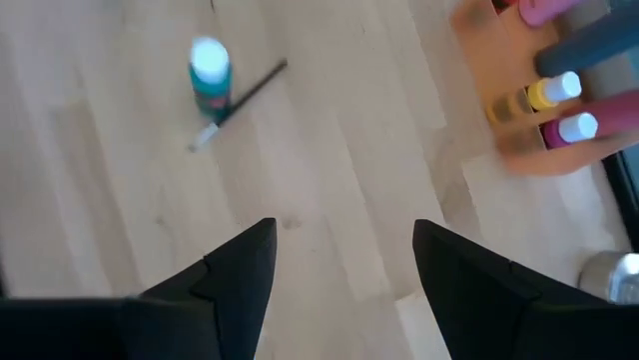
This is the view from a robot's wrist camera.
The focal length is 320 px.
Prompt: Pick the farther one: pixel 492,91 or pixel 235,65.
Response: It would be pixel 492,91.

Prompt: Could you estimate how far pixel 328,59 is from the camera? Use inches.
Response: 14.7 inches from the camera.

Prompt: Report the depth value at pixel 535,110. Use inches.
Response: Depth: 14.6 inches.

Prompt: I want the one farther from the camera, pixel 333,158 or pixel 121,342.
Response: Pixel 333,158 is further.

